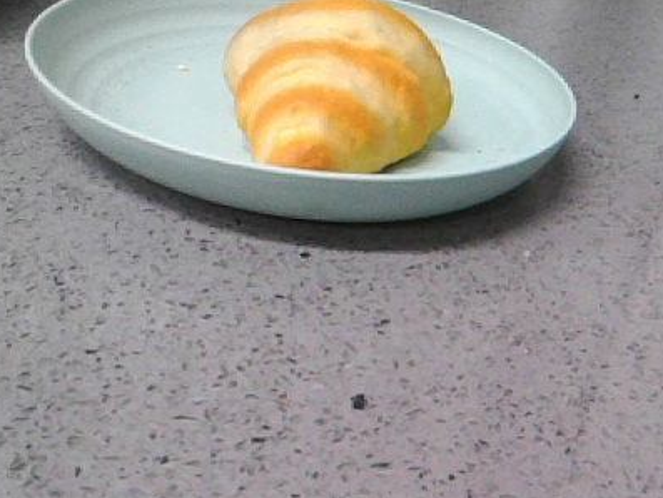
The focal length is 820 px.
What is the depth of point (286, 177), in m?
0.236
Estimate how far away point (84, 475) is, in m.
0.170
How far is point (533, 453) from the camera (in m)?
0.197
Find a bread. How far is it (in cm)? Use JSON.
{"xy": [336, 82], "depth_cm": 27.3}
